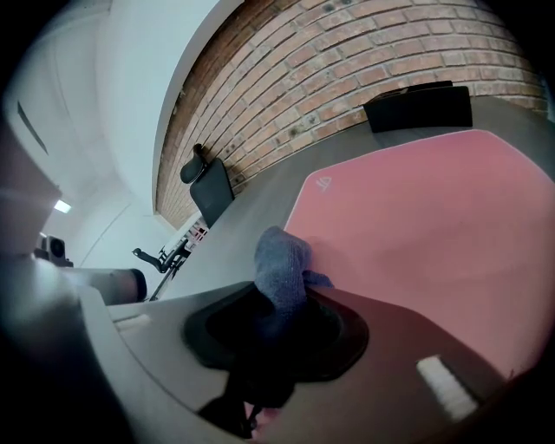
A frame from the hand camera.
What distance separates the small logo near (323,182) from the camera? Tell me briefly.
Somewhere near 23.6 cm.
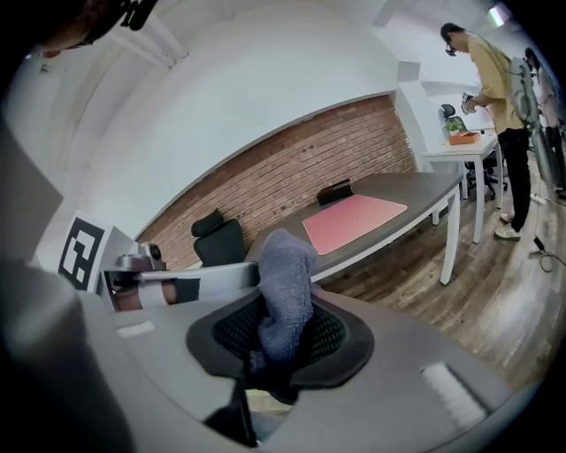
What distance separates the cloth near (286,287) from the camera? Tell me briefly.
Somewhere near 8.6 cm.
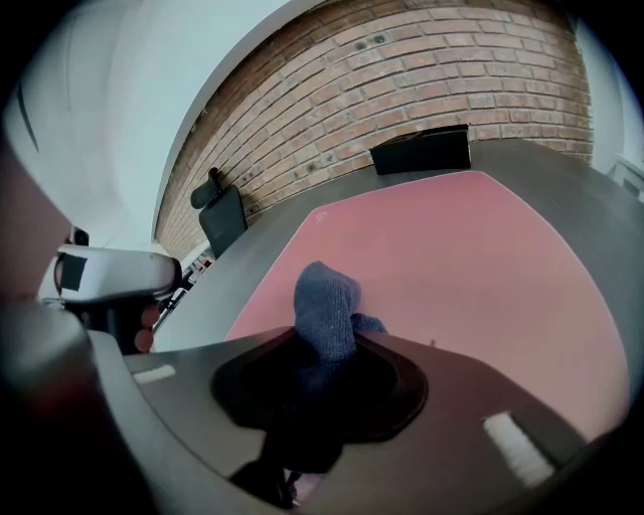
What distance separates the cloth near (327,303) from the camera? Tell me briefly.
Somewhere near 8.8 cm.
